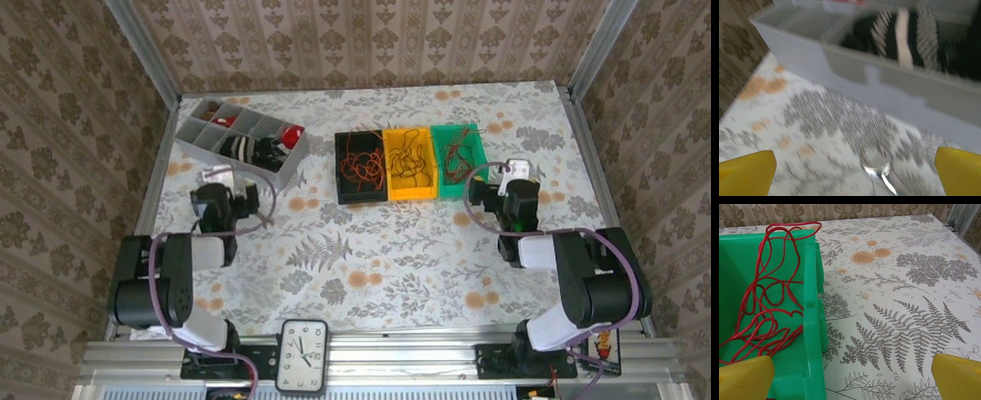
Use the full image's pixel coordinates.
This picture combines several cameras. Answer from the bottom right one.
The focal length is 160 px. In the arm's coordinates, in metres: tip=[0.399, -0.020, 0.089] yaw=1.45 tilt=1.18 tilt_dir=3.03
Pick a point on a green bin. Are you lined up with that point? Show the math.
Green bin: at (811, 326)
Going straight down, the gripper lands at: (854, 393)
Offset right in the image: about -0.028 m
Offset up in the image: about 0.024 m
Image right, in the arm's axes = (cos(yaw), sin(yaw)) = (cos(1.45), sin(1.45)) = (0.121, 0.993)
Image up, in the arm's axes = (-sin(yaw), cos(yaw)) = (-0.993, 0.121)
Move = offset right * image right + offset up * image up = -0.028 * (0.121, 0.993) + 0.024 * (-0.993, 0.121) = (-0.027, -0.025) m
Target = tip + move = (0.399, -0.020) + (-0.027, -0.025) = (0.372, -0.045) m
Distance to move = sqrt((-0.027)^2 + (-0.025)^2) = 0.037 m
Lined up (within 0.02 m)? 0.037 >= 0.02, so no
